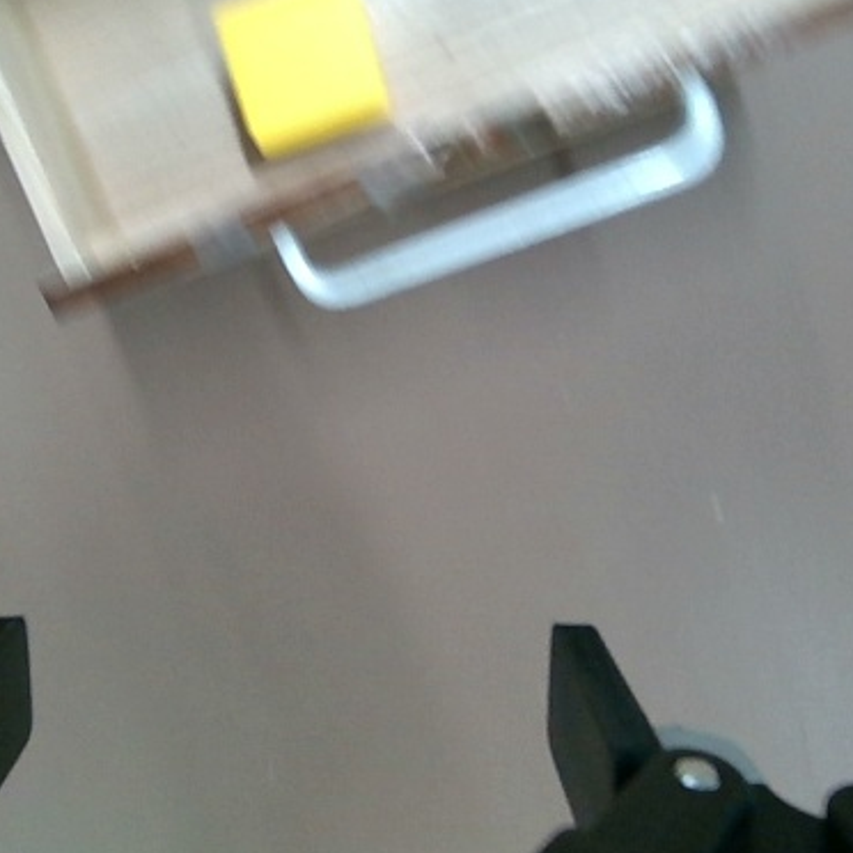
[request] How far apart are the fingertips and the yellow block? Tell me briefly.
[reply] Approximately 8.1 inches.
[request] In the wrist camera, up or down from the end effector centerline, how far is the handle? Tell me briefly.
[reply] Approximately 3.7 inches up.
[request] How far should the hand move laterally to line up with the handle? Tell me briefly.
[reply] Should be 4.8 inches to the right.
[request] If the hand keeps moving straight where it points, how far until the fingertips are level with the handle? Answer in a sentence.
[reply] The handle is 8.0 inches ahead.
